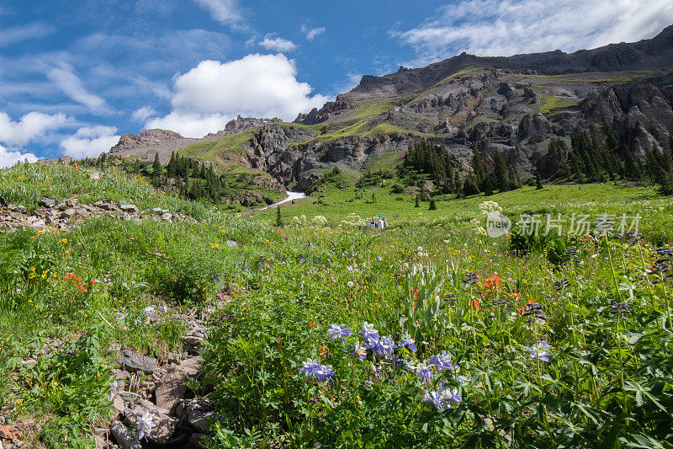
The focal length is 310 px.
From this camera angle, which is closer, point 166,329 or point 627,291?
point 627,291

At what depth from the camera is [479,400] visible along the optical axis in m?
2.35

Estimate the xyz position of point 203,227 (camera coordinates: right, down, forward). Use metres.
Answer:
(-4.05, 0.10, 9.38)

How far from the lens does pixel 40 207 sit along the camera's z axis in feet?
28.5

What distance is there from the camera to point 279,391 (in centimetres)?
233

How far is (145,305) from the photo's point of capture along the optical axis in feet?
15.4

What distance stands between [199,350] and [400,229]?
13233mm

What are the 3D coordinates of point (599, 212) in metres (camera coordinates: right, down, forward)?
(10.17, -0.46, 11.95)

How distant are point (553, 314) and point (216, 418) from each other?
3793 mm

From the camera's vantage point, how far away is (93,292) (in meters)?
4.49

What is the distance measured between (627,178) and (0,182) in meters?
74.2

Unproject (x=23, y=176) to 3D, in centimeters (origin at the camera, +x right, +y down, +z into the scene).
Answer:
(-1022, -156, 1007)

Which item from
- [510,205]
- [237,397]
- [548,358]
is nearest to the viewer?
[548,358]

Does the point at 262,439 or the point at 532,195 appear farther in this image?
the point at 532,195

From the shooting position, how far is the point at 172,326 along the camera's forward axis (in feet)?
13.9

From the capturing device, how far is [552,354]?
1.96 meters

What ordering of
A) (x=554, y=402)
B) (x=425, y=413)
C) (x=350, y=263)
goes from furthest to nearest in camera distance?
(x=350, y=263) → (x=425, y=413) → (x=554, y=402)

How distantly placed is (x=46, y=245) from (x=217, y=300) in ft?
10.4

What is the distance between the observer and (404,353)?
2400 millimetres

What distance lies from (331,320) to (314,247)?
5484 millimetres

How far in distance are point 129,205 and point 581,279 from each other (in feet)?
36.9

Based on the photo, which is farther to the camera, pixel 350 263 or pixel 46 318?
pixel 350 263

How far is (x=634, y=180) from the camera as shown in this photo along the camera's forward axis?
154 feet
